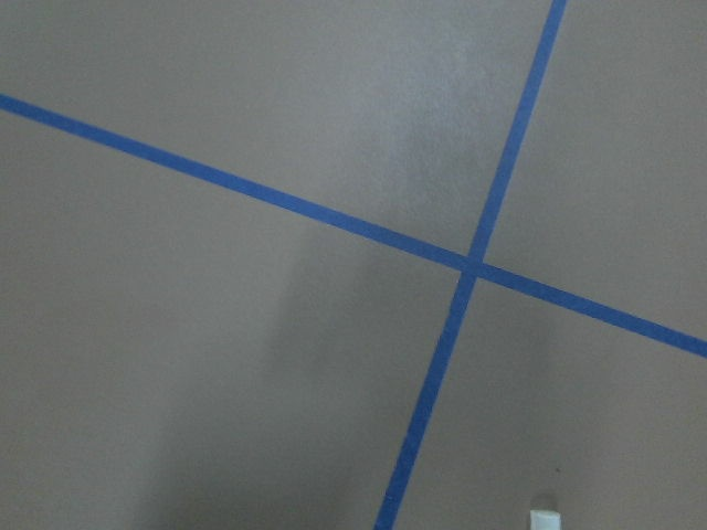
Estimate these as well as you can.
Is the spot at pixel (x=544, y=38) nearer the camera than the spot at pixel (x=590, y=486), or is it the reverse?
The spot at pixel (x=590, y=486)
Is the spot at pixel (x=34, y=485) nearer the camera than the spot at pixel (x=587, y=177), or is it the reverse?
The spot at pixel (x=34, y=485)
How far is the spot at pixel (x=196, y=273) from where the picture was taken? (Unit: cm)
28.3 centimeters
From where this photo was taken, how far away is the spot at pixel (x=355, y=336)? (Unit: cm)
28.1 centimeters
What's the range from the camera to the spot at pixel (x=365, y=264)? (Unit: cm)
28.9 centimeters
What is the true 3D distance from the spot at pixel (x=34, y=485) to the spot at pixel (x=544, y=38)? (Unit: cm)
38.8 centimeters
